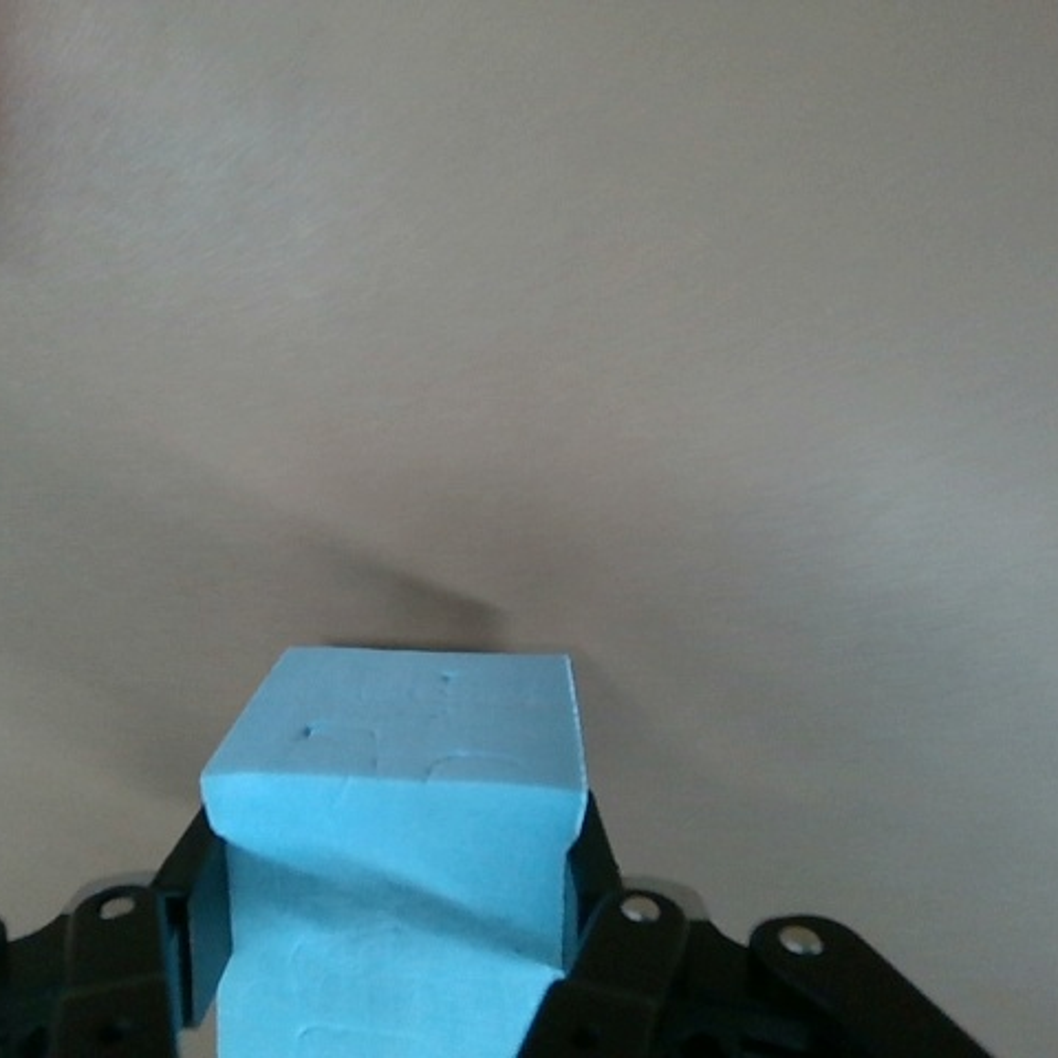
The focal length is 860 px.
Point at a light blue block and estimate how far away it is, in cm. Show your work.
Position in the image: (395, 794)
Opposite edges: (230, 853), (567, 853)
Size in pixels = 567 - 230 = 337 px
Physical size ~ 5.3 cm
Depth = focal length * physical size / size in pixels = 860 * 5.3 / 337 = 13.5 cm
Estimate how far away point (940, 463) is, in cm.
19.8
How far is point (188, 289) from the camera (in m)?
0.195
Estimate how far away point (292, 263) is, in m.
0.194
